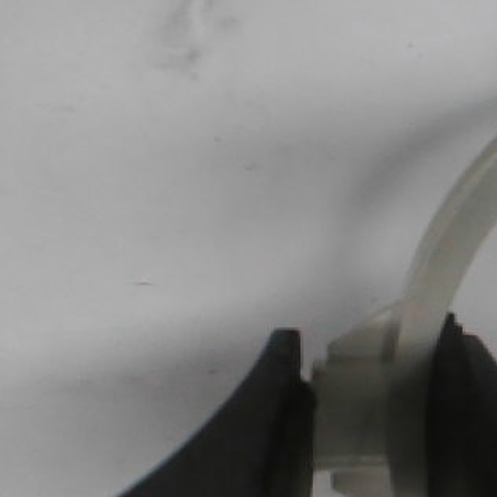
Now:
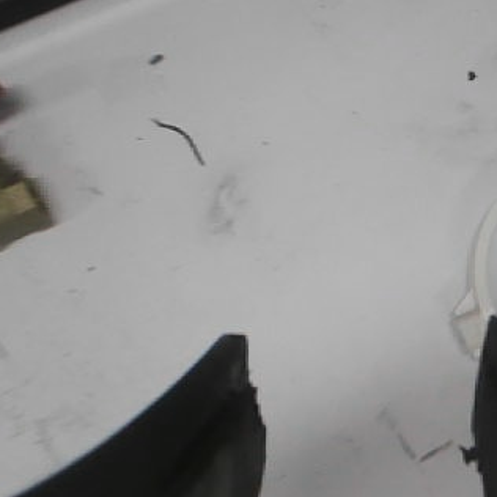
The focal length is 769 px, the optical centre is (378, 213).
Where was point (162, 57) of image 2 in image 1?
out of view
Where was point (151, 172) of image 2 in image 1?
out of view
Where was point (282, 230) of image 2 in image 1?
[289, 100]
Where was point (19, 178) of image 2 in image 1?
out of view
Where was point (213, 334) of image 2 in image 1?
[114, 250]
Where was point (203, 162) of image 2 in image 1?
out of view
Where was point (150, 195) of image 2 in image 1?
out of view
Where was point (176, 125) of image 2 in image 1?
out of view
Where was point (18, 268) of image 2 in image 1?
out of view
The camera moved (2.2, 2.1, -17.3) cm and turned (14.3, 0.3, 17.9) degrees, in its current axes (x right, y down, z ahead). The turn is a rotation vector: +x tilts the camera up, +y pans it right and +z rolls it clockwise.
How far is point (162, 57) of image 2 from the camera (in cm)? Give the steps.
Match in image 1: out of view, so can't triangulate
Estimated depth: about 39.2 cm
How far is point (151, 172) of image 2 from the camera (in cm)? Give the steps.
Match in image 1: out of view, so can't triangulate
Estimated depth: about 37.5 cm
